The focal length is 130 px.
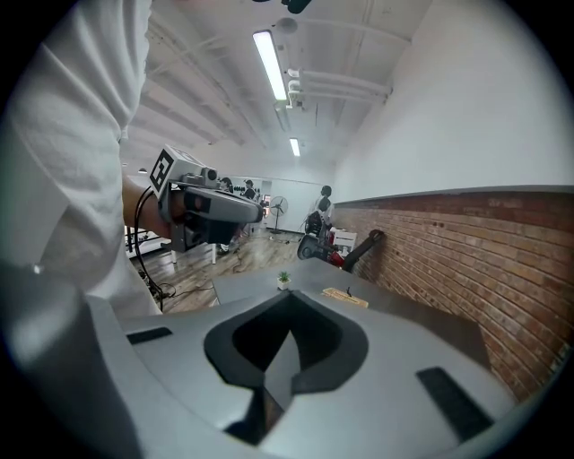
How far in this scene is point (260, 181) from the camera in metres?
5.366

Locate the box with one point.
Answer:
[344,298]

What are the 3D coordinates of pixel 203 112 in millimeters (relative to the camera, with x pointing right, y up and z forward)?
(-2341, 3046, 2595)

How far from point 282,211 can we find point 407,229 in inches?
172.06

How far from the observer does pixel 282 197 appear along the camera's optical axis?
16.815 feet

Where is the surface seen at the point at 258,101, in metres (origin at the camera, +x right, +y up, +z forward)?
(-0.736, 2.865, 2.415)

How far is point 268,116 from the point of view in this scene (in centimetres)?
303.3

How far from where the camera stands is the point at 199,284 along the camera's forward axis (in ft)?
4.950

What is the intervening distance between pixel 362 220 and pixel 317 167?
331.8 cm

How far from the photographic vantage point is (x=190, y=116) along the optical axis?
2.766 m

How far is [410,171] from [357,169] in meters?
1.613

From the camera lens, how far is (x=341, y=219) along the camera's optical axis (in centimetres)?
371.4

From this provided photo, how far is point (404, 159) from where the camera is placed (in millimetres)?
965

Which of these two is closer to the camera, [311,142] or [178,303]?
[178,303]

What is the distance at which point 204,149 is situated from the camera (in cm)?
486.5

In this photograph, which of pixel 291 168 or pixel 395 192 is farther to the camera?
pixel 291 168

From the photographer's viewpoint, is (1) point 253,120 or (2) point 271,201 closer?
(1) point 253,120

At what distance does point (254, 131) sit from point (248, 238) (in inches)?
131.41
